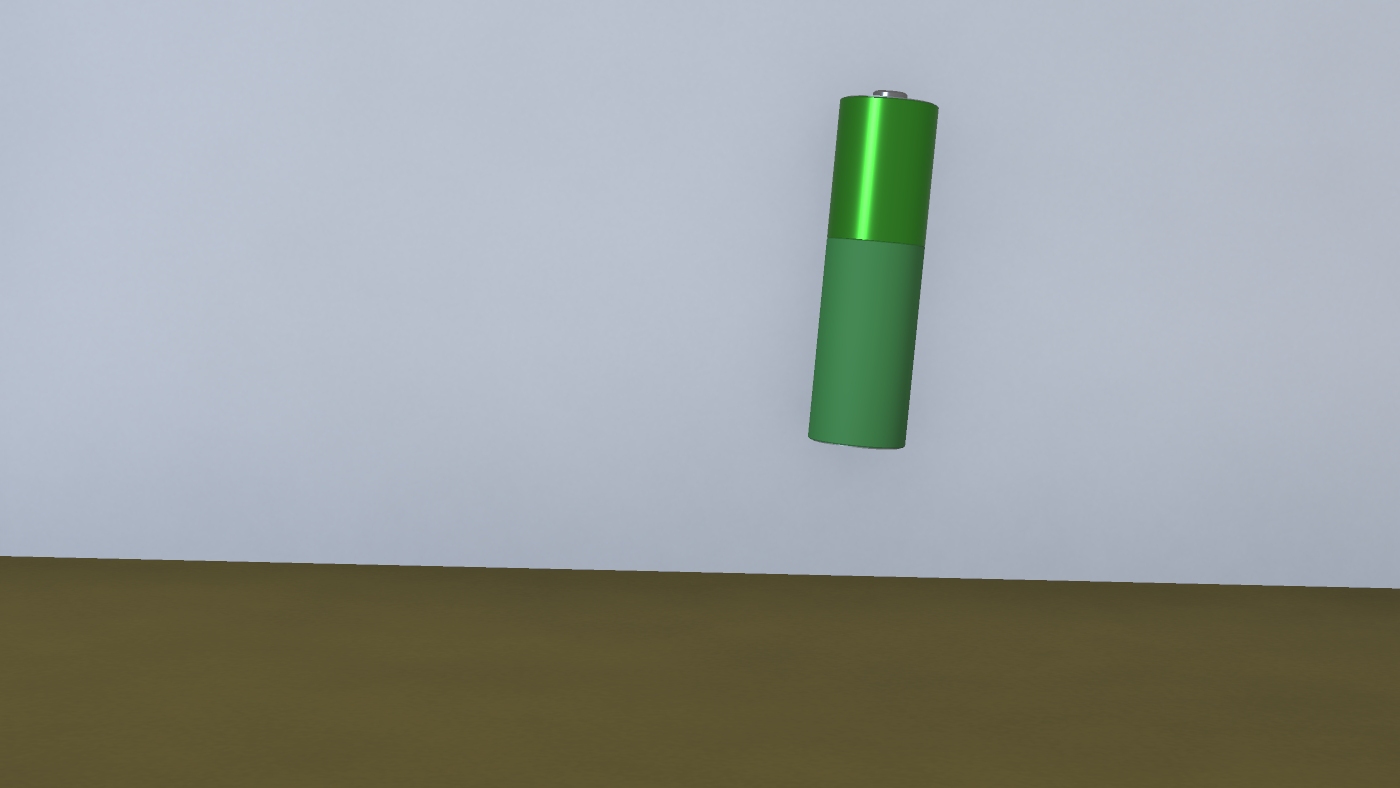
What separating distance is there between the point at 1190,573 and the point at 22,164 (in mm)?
186

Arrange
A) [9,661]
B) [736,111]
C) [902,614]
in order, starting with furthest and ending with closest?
1. [736,111]
2. [902,614]
3. [9,661]

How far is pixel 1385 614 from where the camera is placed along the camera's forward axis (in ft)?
0.81

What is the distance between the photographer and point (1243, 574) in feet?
0.88

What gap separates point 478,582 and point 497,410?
27 millimetres

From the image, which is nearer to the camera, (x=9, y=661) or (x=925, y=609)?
(x=9, y=661)

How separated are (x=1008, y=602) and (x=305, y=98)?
127mm

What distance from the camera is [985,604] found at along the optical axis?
9.69 inches

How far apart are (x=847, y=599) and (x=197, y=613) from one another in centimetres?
8.8

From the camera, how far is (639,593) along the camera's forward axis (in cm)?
24.8

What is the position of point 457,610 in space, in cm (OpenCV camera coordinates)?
(-3.2, 2.9, 23.3)

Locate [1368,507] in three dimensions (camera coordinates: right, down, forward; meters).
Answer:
(0.101, 0.017, 0.267)

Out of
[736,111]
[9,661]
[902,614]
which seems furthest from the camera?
[736,111]

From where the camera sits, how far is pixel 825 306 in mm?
255

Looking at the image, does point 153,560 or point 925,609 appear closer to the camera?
point 925,609

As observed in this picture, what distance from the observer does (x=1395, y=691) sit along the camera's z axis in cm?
19.9

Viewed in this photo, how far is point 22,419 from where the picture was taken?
26.6cm

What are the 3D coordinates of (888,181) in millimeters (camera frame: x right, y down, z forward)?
(27, -30, 249)

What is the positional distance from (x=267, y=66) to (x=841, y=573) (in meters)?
0.12

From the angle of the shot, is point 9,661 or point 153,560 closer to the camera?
point 9,661

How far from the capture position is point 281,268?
10.40 inches

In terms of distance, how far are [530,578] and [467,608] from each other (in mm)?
25

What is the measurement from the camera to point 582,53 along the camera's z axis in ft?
0.86
